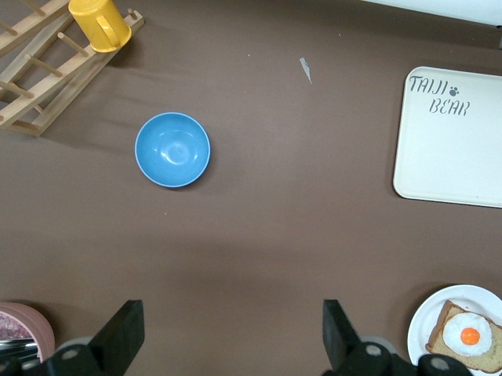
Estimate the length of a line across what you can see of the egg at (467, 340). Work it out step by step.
True size: about 8.7 cm
Opposite edges: (467, 312), (467, 356)
Apparent size = 356 - 312 = 44 px
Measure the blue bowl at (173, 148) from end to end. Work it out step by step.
True size: about 13.7 cm
Opposite edges: (172, 112), (172, 187)
Apparent size = 187 - 112 = 75 px
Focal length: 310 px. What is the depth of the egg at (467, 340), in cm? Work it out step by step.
Distance = focal length * true size / apparent size = 310 * 8.7 / 44 = 61.3 cm
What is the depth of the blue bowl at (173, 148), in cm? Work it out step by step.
Distance = focal length * true size / apparent size = 310 * 13.7 / 75 = 56.6 cm
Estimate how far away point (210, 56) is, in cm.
58.6
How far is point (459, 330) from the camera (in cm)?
59.7
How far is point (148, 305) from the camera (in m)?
0.61
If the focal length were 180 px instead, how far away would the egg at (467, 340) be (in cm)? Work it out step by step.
Distance = focal length * true size / apparent size = 180 * 8.7 / 44 = 35.6 cm
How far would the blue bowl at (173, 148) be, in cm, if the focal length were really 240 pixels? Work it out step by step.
Distance = focal length * true size / apparent size = 240 * 13.7 / 75 = 43.8 cm
